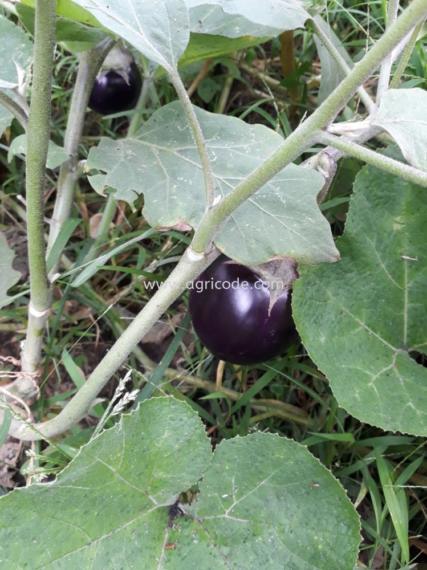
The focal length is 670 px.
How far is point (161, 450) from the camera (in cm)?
49.7
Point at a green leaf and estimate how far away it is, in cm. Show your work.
Position in the image: (231, 165)
Opposite edges: (101, 139), (330, 233)
Size in pixels = sqrt((330 - 101)^2 + (233 - 139)^2) = 248 px
Actual size ≈ 19.7 cm
Depth = focal length * actual size / size in pixels = 670 * 19.7 / 248 = 53.2 cm
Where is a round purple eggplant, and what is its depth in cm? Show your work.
Position in the image: (240, 314)
Opposite edges: (198, 278), (282, 351)
Size in pixels = sqrt((282 - 198)^2 + (351 - 278)^2) = 111 px
Actual size ≈ 9.2 cm
Depth = focal length * actual size / size in pixels = 670 * 9.2 / 111 = 55.5 cm
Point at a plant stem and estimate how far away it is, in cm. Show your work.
Position in the image: (74, 136)
Opposite edges: (51, 273), (102, 40)
Size in pixels = sqrt((102 - 51)^2 + (273 - 40)^2) = 239 px
Actual size ≈ 20.9 cm
Depth = focal length * actual size / size in pixels = 670 * 20.9 / 239 = 58.6 cm
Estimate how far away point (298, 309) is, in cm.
53.3
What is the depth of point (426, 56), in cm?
65.0
